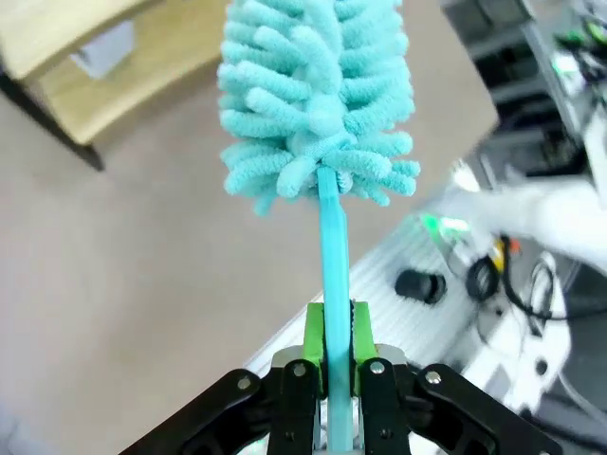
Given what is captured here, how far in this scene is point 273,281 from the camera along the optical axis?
53.8 centimetres

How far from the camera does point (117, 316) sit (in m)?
0.442

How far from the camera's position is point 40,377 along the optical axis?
0.385 metres

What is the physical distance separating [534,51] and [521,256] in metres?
1.033

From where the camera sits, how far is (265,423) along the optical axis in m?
0.094

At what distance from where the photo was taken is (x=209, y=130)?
1.592 feet

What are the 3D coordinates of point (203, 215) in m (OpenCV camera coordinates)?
(-0.149, -0.025, 0.489)

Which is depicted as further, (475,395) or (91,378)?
(91,378)

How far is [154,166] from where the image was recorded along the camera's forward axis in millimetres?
456

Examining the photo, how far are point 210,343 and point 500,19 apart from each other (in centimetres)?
294.2

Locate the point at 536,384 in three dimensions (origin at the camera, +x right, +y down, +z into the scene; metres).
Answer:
(0.851, 0.557, 0.973)

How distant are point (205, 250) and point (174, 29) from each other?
308 mm

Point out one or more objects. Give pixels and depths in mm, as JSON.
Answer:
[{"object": "duster", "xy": [318, 95], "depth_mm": 109}]

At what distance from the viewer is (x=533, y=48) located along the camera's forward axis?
3.899 ft

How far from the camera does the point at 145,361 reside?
0.459 meters

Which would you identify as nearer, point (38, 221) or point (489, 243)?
point (38, 221)

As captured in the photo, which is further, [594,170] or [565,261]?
[565,261]

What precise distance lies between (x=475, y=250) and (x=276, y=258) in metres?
0.577
